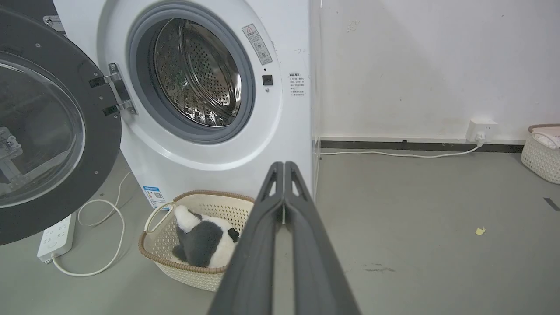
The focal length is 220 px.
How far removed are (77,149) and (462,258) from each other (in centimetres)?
102.5

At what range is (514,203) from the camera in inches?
27.53

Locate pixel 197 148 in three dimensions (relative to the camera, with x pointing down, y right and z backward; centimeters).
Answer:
(-2.0, -23.8, -62.8)

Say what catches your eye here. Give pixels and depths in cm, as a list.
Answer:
- power strip [54, 236]: 74.9 cm
- door [44, 131]: 42.5 cm

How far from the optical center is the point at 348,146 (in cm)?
109.2

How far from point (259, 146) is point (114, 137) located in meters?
0.392

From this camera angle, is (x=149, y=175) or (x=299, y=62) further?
(x=149, y=175)

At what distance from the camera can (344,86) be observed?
0.950 m

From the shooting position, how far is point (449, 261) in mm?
568

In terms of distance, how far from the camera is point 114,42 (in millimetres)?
516

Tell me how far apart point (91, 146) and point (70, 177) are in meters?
0.086

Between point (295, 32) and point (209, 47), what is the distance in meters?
0.491

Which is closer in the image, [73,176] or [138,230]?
[73,176]

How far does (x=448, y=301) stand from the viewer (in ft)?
1.605

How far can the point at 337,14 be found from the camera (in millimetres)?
816

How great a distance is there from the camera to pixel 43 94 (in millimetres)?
413

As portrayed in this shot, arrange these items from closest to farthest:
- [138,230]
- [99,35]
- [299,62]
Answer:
1. [299,62]
2. [99,35]
3. [138,230]

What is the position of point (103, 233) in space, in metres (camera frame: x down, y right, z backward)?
(0.293, -0.652, -0.778)
